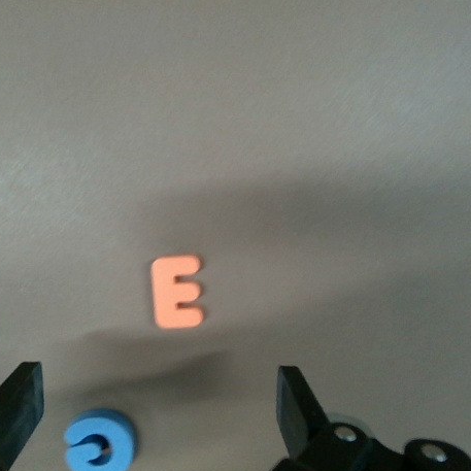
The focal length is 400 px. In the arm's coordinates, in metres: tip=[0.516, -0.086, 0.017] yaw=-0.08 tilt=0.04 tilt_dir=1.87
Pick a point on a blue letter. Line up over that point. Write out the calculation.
Blue letter: at (100, 445)
Going straight down, the gripper lands at: (164, 362)
Offset right in the image ≈ -0.031 m
Offset up in the image ≈ -0.039 m
Image right, in the arm's axes = (cos(yaw), sin(yaw)) = (cos(-0.08), sin(-0.08)) = (0.997, -0.080)
Image up, in the arm's axes = (-sin(yaw), cos(yaw)) = (0.080, 0.997)
Move = offset right · image right + offset up · image up = -0.031 · (0.997, -0.080) + (-0.039) · (0.080, 0.997) = (-0.034, -0.036) m
Goal = tip + move = (0.516, -0.086) + (-0.034, -0.036) = (0.482, -0.122) m
Distance to move = √((-0.034)² + (-0.036)²) = 0.050 m
Lined up already (within 0.02 m)? 0.050 ≥ 0.02, so no
